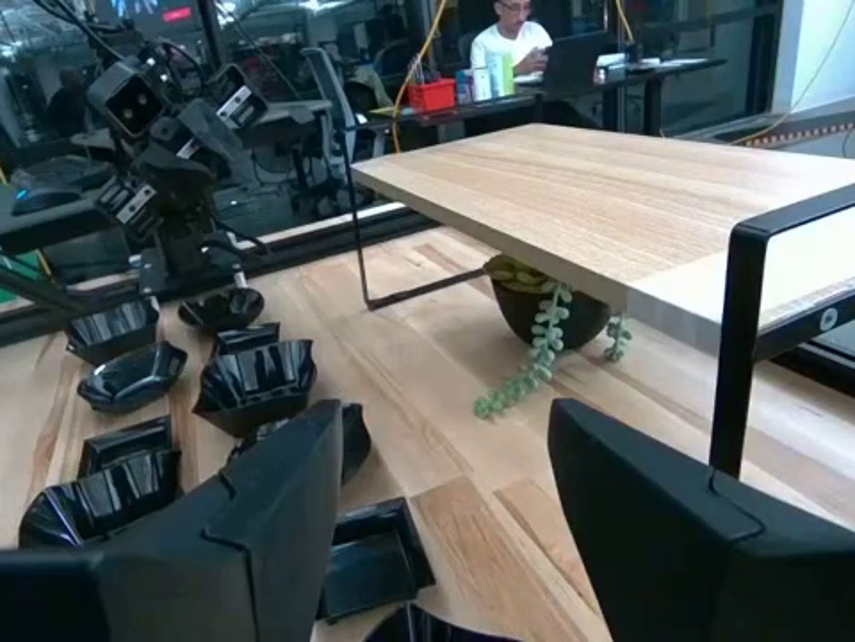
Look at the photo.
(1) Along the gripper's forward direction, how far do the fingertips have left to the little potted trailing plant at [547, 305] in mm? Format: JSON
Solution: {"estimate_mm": 293}
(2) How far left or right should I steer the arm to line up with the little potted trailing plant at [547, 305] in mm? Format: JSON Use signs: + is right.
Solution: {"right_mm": 96}
